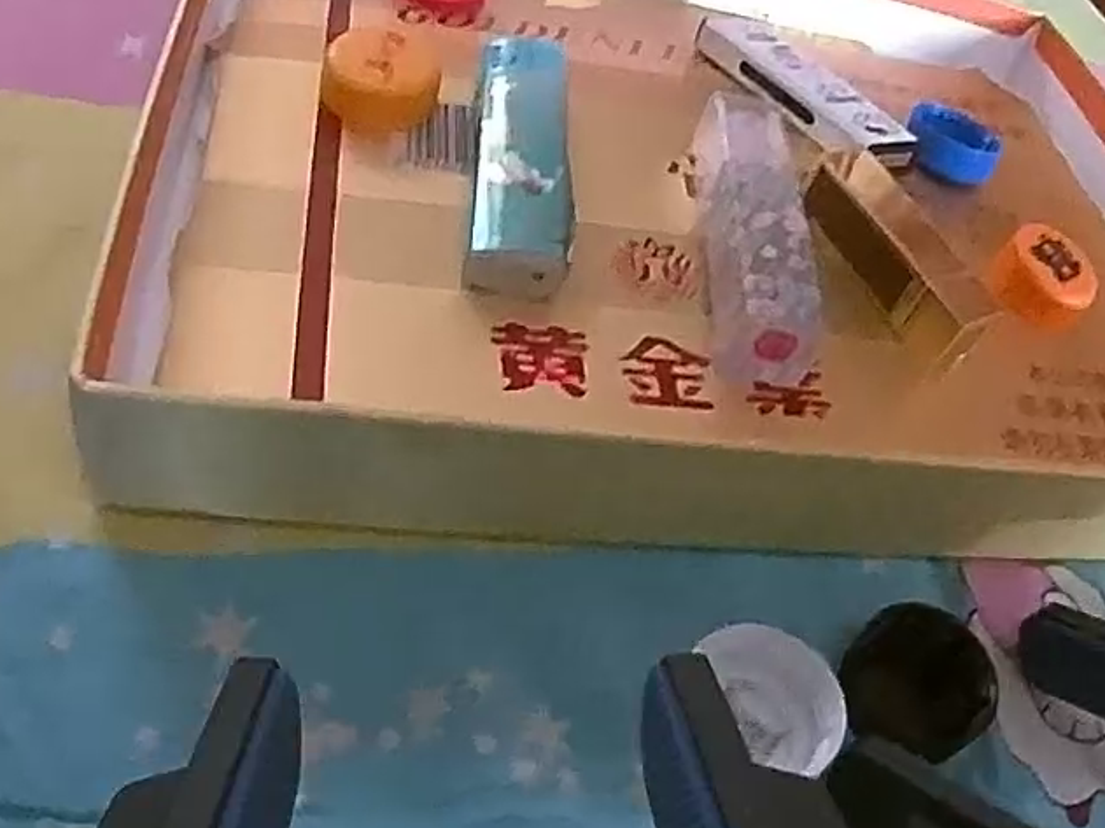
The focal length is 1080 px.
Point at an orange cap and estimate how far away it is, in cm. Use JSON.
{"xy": [377, 72], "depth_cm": 25.3}
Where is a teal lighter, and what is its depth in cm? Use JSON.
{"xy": [522, 200], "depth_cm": 23.5}
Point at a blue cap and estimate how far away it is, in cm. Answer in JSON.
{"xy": [960, 151], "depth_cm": 28.9}
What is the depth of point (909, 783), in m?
0.152
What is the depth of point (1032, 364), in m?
0.259
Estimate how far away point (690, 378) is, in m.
0.230
